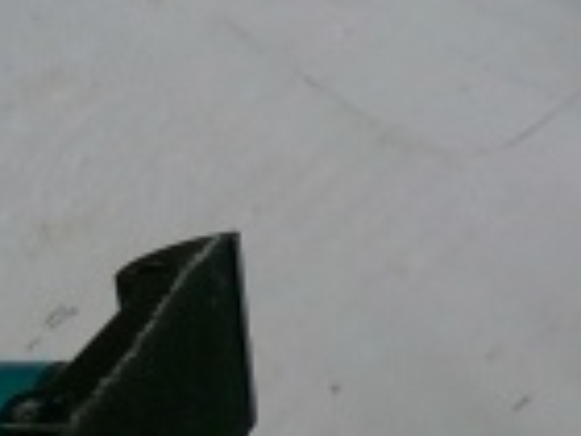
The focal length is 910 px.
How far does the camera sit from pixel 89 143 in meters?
0.29

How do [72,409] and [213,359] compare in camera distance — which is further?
[213,359]

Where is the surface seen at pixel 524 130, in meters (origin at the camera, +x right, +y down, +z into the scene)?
(0.065, -0.024, 0.243)

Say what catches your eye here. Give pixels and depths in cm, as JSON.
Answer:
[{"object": "white mat", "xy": [222, 68], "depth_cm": 30.1}]

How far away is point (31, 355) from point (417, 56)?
0.449 ft

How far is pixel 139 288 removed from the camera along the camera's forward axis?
0.306 feet

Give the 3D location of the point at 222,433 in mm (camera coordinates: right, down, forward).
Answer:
(-7, 23, 96)

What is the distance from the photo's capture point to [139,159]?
283 millimetres

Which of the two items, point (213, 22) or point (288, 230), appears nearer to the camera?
point (288, 230)

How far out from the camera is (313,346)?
0.22 metres

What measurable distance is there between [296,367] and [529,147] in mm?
86

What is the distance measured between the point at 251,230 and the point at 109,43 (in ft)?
0.37

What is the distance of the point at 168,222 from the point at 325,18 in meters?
0.09

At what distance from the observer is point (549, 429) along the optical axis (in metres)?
0.19

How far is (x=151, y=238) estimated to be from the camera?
26.0 centimetres

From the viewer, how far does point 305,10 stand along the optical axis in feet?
1.01

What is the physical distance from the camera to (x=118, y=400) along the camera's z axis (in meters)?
0.08

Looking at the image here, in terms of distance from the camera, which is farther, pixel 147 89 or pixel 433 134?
pixel 147 89
